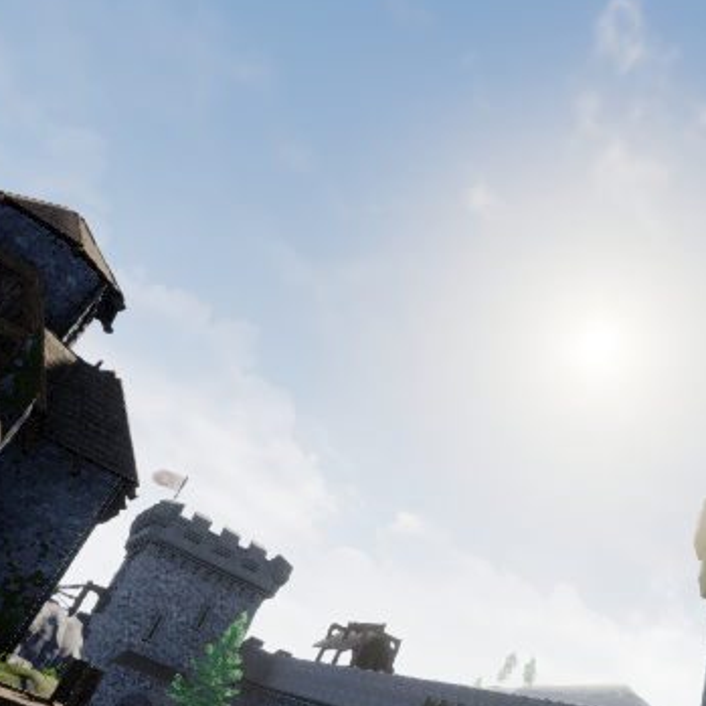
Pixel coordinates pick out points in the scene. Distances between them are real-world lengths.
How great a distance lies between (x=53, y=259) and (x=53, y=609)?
1388cm

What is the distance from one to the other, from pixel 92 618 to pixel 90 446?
4055 centimetres

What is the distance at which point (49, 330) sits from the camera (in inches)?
873

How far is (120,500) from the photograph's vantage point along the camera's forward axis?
2164 centimetres

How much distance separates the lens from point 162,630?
49198 millimetres

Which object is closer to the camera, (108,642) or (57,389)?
(57,389)

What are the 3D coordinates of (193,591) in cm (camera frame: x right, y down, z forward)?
(-1200, 1890, 5099)

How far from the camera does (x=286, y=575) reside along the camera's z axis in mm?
53736

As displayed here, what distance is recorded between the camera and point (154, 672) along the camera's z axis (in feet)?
156

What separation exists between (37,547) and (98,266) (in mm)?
9321

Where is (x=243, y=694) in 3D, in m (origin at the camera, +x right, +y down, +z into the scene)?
(-8.73, 28.50, 52.46)

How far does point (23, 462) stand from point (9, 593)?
3649 mm

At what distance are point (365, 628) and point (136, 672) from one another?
55.6 feet

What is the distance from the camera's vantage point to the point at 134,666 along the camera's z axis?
47.2 metres

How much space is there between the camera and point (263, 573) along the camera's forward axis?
174 feet

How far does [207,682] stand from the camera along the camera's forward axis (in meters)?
41.3

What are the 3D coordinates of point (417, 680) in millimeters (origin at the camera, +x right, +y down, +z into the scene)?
(3696, 18461, 34100)

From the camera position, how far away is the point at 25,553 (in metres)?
19.2

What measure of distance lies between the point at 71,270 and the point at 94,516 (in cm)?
812
